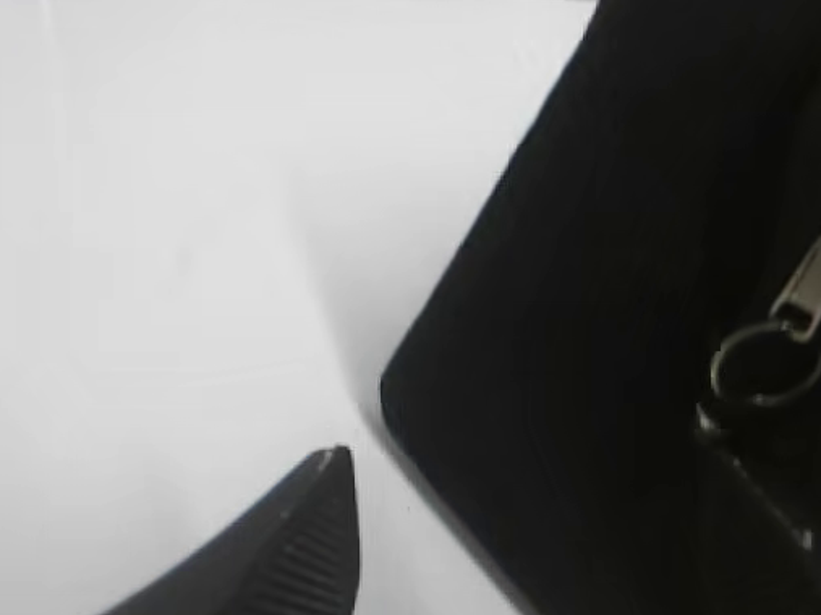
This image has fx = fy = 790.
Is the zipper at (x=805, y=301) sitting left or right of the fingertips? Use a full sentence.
The zipper at (x=805, y=301) is positioned to the gripper's right.
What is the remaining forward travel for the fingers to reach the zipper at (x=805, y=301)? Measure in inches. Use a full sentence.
Looking down the gripper's axis, the fingertips are behind the zipper at (x=805, y=301) by 2.6 inches.
